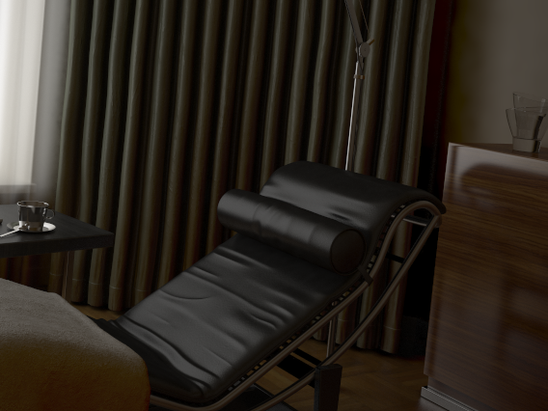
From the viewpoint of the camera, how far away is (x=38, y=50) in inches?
140

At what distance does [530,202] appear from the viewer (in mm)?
2673

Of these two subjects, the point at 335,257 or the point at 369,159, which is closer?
the point at 335,257

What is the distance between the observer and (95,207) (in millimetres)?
3645

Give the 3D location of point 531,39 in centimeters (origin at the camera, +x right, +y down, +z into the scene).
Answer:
(96, -62, 316)

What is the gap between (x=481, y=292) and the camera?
9.32 feet

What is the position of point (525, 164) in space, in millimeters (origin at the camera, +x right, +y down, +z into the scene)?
(780, -130, 2681)

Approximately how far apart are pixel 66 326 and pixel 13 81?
1780mm

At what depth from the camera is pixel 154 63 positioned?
3.47 m

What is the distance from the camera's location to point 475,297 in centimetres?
287

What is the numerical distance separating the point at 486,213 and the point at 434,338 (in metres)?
0.49

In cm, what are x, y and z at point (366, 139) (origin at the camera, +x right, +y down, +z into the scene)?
(36, -26, 336)

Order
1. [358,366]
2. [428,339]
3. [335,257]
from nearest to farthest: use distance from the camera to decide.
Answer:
1. [335,257]
2. [428,339]
3. [358,366]

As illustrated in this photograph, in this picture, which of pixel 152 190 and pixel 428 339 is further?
pixel 152 190

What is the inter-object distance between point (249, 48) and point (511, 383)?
1607 mm

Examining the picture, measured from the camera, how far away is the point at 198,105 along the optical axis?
3.48 meters

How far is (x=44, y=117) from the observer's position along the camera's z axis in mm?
3594

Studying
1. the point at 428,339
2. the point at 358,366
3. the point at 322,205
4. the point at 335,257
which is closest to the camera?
the point at 335,257

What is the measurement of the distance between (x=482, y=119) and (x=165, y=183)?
132 centimetres

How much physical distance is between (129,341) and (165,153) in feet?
4.42

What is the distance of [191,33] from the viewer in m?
3.41

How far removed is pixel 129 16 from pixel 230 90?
0.52 metres
